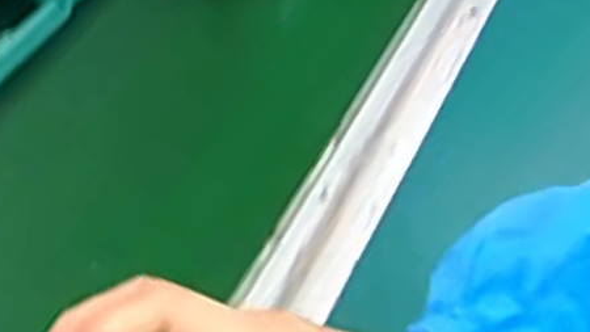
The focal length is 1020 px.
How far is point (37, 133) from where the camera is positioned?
2.027 feet

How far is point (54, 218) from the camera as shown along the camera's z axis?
2.070 ft

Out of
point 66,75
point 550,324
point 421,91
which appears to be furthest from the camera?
point 66,75

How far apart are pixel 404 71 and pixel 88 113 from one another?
205mm

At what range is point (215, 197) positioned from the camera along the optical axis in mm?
652

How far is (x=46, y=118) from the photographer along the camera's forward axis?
617mm

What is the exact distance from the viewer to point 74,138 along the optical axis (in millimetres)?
623

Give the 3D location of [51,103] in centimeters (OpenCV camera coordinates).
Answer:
(-14.7, -3.8, 61.5)

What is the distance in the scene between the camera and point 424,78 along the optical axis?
528 mm

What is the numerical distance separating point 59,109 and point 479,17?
0.26 metres

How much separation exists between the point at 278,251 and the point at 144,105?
0.651 ft

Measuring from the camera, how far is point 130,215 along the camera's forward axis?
0.64 metres

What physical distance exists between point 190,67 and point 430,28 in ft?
0.51

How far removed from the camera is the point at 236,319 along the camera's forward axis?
30.3 centimetres

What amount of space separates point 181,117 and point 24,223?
4.51 inches

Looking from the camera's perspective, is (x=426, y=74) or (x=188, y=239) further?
(x=188, y=239)

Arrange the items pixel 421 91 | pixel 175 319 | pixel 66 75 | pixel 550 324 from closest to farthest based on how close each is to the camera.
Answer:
pixel 175 319 < pixel 550 324 < pixel 421 91 < pixel 66 75

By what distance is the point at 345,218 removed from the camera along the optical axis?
470 mm

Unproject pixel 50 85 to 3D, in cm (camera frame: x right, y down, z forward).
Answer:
(-14.7, -4.8, 61.2)

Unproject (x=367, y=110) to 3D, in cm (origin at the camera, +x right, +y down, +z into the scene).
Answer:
(3.7, -2.8, 51.8)

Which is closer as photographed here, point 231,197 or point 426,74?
point 426,74

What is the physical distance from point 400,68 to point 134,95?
0.18 meters

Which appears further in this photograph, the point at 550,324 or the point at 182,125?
the point at 182,125
